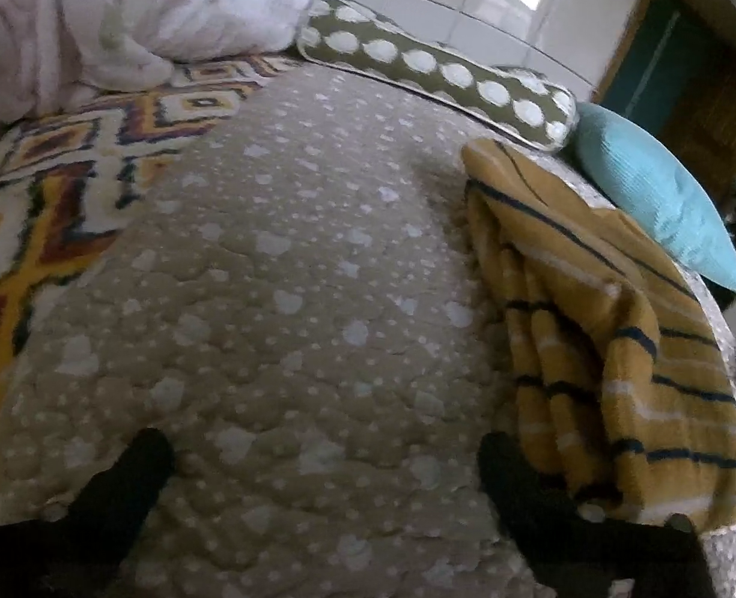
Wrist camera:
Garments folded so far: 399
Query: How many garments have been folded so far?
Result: 399 garments
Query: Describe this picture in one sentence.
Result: A wrist or gripper camera looks over a bed-like surface with a beige quilted cover, a folded mustard cloth with dark and pale stripes, a turquoise pillow, a green cushion with white spots and a zigzag-patterned textile, with two dark gripper fingers at the bottom.
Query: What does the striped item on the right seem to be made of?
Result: It seems to be made of a soft knitted or woven fabric.
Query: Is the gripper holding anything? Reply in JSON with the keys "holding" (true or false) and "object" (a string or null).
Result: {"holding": false, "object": null}
Query: Say whether the spot at pixel (29, 495) is located less than 2.7 centimetres from the camera that shot this.
Result: No
Query: Say the depth of the spot at pixel (106, 278). A rough figure will do. Spell it out.
Result: Twelve centimetres
Query: What's the difference between how far the polka-dot bolster near (434, 73) is and how far the dotted quilt near (279, 260) is from the camera? A rough figure will do. Spell it out.
Result: Twenty-six centimetres
